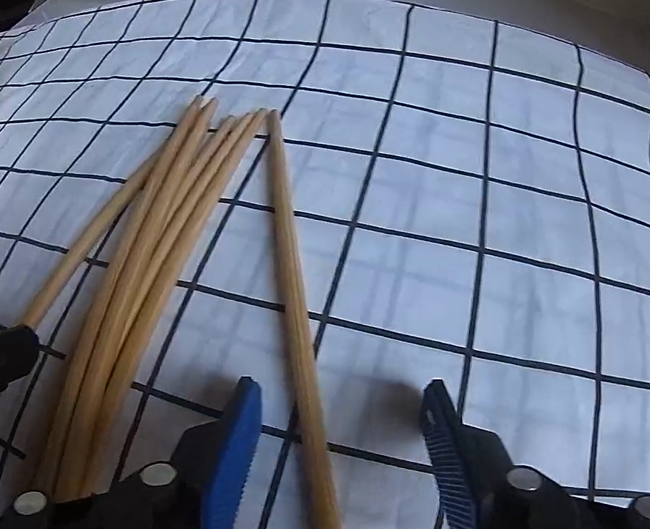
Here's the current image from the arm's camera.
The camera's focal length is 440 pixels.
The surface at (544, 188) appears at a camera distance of 166 millimetres.
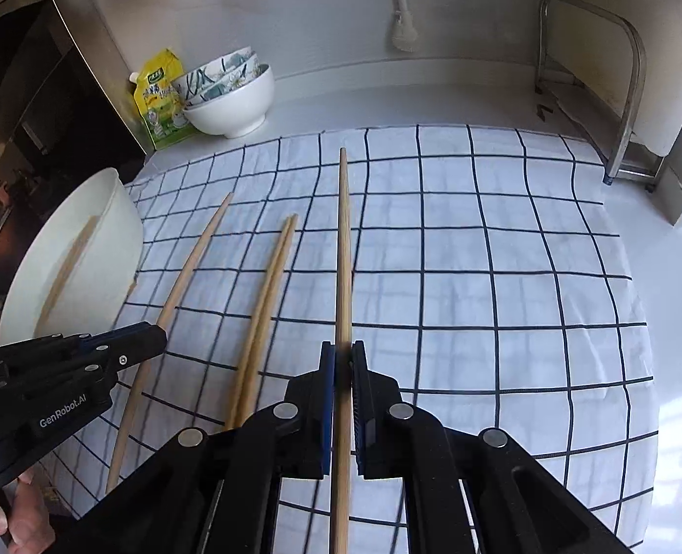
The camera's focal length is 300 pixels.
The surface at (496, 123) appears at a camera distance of 276 millimetres.
